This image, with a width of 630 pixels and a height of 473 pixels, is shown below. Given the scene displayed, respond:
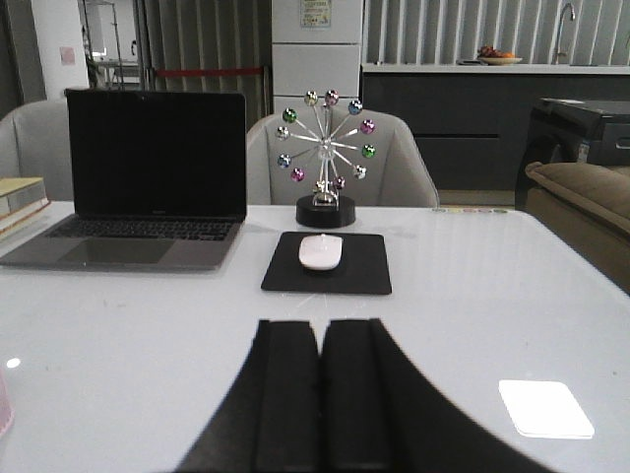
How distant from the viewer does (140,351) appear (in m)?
0.481

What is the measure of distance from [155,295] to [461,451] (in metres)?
0.562

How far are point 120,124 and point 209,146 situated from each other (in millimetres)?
152

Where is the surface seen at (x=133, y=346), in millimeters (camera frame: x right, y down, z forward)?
(-179, 122, 490)

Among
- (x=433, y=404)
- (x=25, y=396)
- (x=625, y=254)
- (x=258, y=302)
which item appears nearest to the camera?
(x=433, y=404)

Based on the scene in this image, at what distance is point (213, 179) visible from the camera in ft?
2.712

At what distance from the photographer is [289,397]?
0.088 m

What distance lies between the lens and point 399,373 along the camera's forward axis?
0.308 ft

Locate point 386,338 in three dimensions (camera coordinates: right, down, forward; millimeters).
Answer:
(17, 25, 108)

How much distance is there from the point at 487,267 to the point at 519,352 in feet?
0.661

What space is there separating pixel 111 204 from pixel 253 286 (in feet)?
1.226

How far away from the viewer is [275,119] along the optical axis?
3.586 ft

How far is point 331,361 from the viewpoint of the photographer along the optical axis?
4.04 inches

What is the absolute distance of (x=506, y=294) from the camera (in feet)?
1.966

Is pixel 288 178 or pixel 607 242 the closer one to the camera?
pixel 288 178

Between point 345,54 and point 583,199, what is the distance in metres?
2.079

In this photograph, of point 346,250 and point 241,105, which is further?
point 241,105

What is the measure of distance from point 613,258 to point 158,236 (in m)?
1.102

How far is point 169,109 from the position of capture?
2.654 feet

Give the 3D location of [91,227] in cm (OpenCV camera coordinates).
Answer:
(-35.4, 0.3, 78.3)

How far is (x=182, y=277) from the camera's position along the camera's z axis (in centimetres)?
63.4

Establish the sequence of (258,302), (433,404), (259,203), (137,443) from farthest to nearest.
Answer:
1. (259,203)
2. (258,302)
3. (137,443)
4. (433,404)

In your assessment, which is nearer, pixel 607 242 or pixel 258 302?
pixel 258 302
